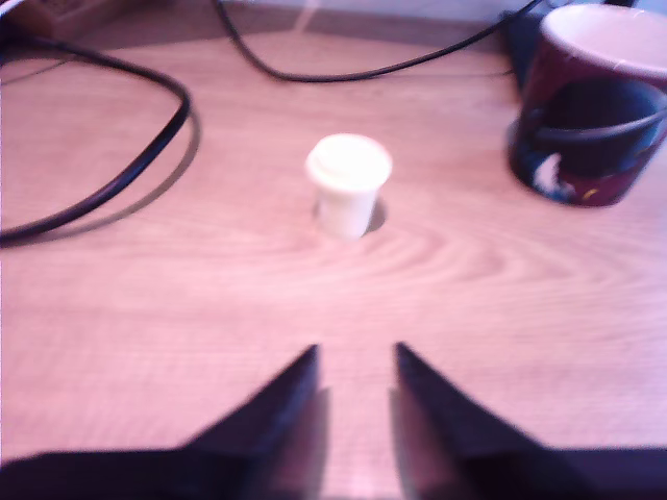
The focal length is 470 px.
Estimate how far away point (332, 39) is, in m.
0.42
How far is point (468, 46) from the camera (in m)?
0.42
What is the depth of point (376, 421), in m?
0.17
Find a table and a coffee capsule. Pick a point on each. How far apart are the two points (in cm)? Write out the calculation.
Table: pixel (499, 313), depth ≈ 20.5 cm
Coffee capsule: pixel (348, 184), depth ≈ 20.3 cm
Difference across the image ≈ 8.6 cm
Depth difference = 20.5 − 20.3 = 0.2 cm
Straight-line distance = √(difference across the image² + depth difference²) = √(8.6² + 0.2²) = 8.6 cm
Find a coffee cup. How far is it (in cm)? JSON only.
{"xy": [591, 103], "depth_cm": 22.2}
